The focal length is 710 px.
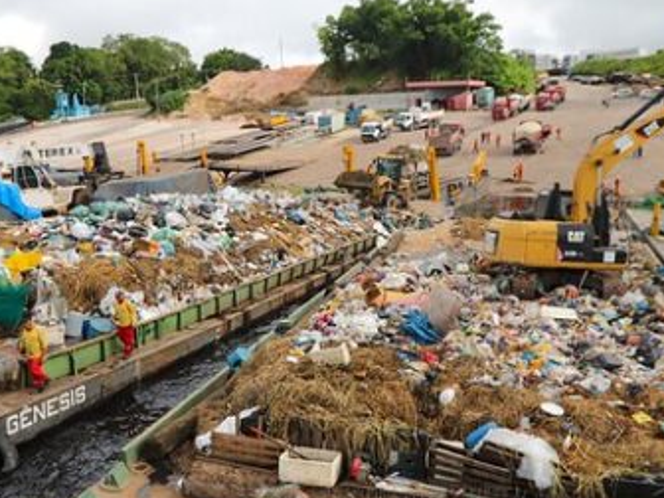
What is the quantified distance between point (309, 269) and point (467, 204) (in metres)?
6.78

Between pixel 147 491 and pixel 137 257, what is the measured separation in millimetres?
7387

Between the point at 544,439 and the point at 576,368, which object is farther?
the point at 576,368

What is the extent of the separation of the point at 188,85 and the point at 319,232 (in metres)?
58.8

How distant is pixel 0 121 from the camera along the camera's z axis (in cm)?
5350

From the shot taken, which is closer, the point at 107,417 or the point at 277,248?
the point at 107,417

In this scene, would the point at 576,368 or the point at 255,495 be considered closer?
the point at 255,495

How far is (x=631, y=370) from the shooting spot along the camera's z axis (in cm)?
845

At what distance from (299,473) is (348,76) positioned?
60831mm

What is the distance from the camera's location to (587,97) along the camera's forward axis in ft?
223

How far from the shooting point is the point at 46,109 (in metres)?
57.2

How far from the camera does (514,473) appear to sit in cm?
618

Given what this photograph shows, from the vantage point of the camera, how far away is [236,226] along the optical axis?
17.5m

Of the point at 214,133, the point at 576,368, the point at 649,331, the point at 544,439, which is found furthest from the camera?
the point at 214,133

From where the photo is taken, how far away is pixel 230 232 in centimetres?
1695

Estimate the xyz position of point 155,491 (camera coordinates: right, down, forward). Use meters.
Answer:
(-1.84, 2.52, 7.16)

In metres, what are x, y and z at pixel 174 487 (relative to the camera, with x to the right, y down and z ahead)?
(-1.65, 2.49, 7.21)

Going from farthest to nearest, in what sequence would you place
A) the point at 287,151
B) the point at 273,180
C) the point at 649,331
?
1. the point at 287,151
2. the point at 273,180
3. the point at 649,331

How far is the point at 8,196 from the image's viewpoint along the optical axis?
1951 cm

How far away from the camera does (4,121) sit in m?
53.0

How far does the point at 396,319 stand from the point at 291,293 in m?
6.84

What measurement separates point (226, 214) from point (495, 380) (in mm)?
11261

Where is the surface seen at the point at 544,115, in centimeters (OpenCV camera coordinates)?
(1495, -932, 5202)
